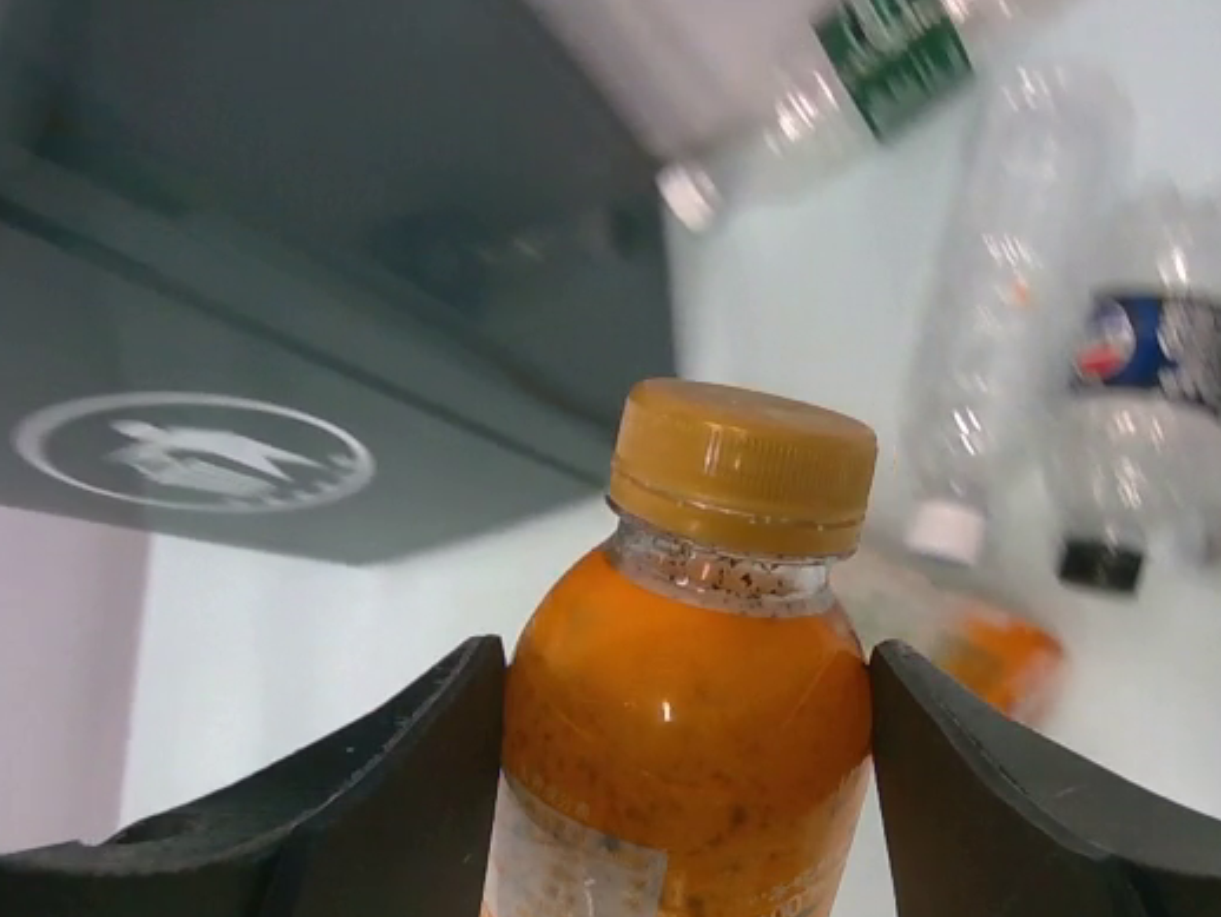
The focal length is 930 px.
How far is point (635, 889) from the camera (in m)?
0.12
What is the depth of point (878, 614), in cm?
35.5
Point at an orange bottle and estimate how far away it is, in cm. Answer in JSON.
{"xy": [689, 717], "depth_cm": 11.8}
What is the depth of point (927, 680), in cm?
12.3
